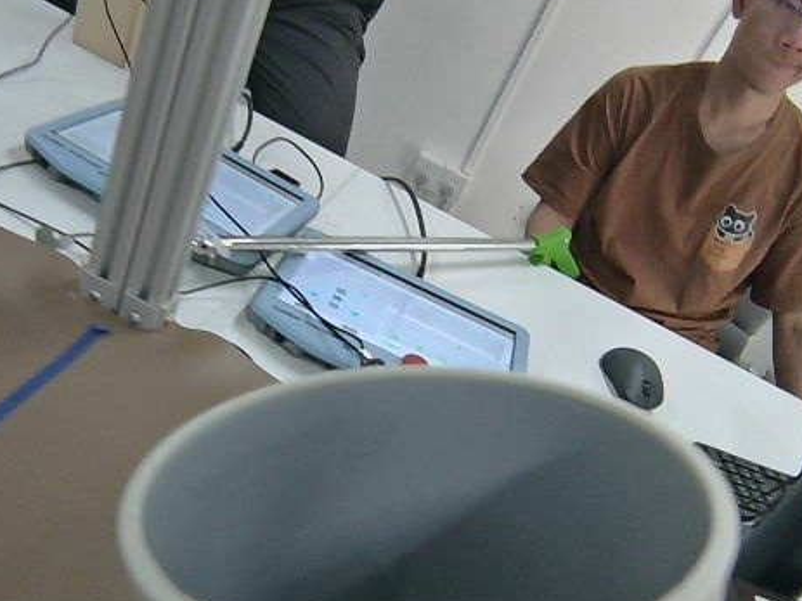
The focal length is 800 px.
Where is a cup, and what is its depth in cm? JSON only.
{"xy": [390, 562], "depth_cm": 15.6}
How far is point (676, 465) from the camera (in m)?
0.12
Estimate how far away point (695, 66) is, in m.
1.42
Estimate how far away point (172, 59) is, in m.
0.48
